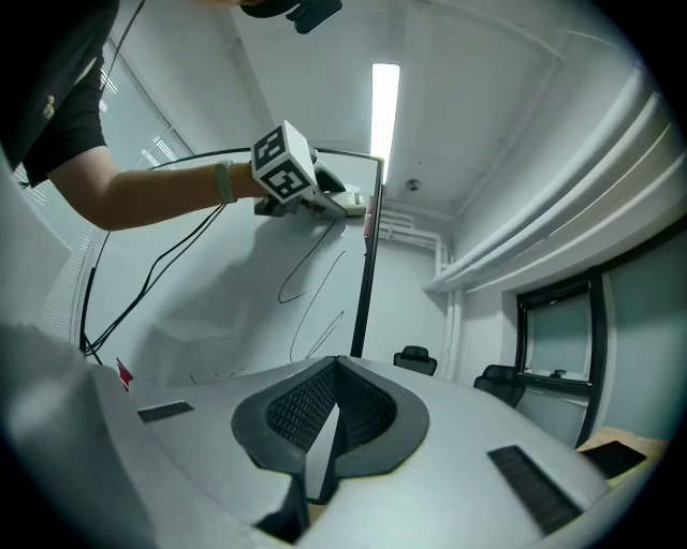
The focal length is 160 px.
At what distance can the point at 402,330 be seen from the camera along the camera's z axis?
2313 millimetres

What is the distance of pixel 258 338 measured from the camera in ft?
0.905

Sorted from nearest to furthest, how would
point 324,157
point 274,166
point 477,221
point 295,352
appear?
point 274,166, point 295,352, point 324,157, point 477,221

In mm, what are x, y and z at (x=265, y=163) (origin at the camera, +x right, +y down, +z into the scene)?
(-97, -141, 170)

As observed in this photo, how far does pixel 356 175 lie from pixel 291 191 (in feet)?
0.845

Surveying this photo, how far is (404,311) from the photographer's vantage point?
2.396m

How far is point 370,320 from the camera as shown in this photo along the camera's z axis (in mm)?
2381

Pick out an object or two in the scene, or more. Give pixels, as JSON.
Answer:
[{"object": "eraser", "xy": [334, 198]}]

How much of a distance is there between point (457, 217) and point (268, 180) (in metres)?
3.076

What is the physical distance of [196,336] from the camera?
0.879ft

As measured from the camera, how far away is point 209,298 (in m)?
0.292

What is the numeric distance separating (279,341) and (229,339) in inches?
4.31

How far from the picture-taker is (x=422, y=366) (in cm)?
164.0

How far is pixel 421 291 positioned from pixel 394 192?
1.638m

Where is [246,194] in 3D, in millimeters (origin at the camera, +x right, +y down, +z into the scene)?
(-158, -132, 227)

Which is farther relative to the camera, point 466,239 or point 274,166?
point 466,239

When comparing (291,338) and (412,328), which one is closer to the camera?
(291,338)

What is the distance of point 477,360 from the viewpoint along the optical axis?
59.43 inches
